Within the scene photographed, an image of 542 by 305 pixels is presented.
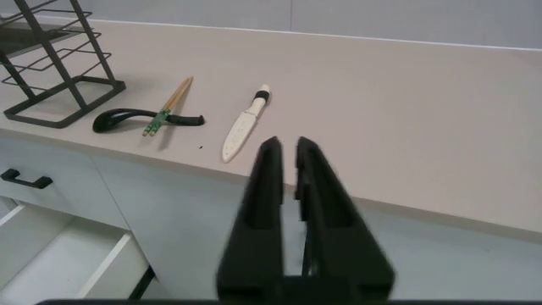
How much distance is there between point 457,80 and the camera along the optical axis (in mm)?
554

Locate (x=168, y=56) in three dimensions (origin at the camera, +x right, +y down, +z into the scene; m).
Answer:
(-0.240, -0.232, 0.660)

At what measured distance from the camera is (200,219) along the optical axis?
44.6 cm

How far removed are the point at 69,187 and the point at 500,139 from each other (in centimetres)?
72.7

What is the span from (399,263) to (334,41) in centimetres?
57.8

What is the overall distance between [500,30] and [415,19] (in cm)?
21.0

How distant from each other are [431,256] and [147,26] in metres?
0.96

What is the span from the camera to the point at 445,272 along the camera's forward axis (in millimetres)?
371

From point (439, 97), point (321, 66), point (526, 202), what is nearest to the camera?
point (526, 202)

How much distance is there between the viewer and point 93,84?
534mm

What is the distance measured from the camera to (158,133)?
406 mm

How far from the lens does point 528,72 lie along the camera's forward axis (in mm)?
594

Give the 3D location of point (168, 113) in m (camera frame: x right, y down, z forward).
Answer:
(-0.153, -0.059, 0.417)

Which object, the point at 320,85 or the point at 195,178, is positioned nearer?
the point at 195,178

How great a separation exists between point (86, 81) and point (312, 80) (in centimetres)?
44.9

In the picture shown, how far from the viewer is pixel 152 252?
0.59 metres

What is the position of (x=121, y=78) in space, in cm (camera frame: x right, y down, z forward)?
(-30.2, -15.3, 56.2)

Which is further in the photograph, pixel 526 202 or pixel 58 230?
pixel 58 230

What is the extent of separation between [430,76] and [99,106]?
645 millimetres

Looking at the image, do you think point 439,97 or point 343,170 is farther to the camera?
point 439,97

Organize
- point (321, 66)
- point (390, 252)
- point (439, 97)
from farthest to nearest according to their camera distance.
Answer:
1. point (321, 66)
2. point (439, 97)
3. point (390, 252)

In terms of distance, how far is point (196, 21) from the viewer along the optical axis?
86.6 centimetres

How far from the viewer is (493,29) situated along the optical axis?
692 mm
